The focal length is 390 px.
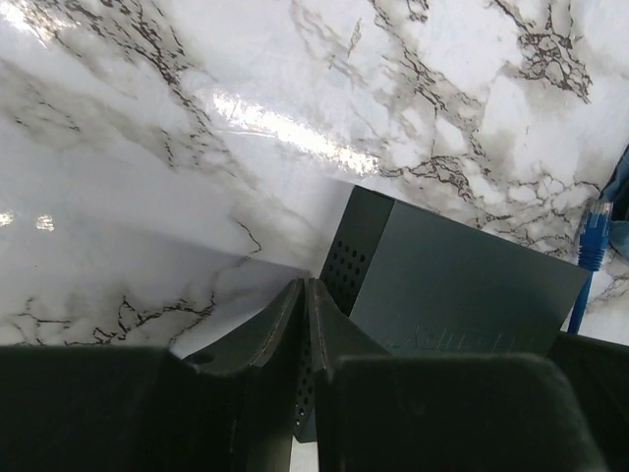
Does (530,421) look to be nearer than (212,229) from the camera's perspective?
Yes

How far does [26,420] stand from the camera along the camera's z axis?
31 mm

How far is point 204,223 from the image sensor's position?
0.416 ft

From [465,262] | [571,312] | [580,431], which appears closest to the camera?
[580,431]

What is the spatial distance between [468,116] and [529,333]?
0.120m

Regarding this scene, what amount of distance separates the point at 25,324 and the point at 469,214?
18.1cm

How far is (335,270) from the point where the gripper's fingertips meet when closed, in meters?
0.015

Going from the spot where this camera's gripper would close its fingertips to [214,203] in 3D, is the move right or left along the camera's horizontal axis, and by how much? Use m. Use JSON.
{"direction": "left", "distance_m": 0.027}

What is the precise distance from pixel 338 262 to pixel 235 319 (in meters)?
0.045

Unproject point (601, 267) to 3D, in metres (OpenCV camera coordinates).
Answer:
(0.208, 0.020, 0.278)

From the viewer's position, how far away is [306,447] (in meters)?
0.189

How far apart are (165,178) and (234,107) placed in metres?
0.030

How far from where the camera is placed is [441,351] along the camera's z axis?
0.561ft

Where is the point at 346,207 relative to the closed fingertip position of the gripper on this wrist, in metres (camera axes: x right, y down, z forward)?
(0.018, -0.032, 0.002)

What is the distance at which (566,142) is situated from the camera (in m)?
0.206

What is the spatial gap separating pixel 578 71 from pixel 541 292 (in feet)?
0.370

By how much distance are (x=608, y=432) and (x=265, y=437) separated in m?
0.215

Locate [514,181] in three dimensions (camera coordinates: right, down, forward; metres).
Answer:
(0.101, -0.030, 0.196)

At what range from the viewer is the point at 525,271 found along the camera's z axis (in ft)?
0.601

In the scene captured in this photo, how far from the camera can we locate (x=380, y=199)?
0.138m

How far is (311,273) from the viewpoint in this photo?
0.154m

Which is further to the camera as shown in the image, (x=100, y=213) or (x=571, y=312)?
(x=571, y=312)

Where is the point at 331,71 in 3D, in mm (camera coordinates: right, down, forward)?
(5, -57, 130)

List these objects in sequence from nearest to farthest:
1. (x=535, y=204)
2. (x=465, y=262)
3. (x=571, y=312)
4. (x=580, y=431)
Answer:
(x=580, y=431) < (x=465, y=262) < (x=535, y=204) < (x=571, y=312)

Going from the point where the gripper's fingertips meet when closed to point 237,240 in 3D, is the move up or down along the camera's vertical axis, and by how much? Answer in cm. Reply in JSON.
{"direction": "up", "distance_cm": 1.9}

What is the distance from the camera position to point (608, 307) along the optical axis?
0.308m

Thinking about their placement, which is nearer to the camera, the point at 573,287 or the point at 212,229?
the point at 212,229
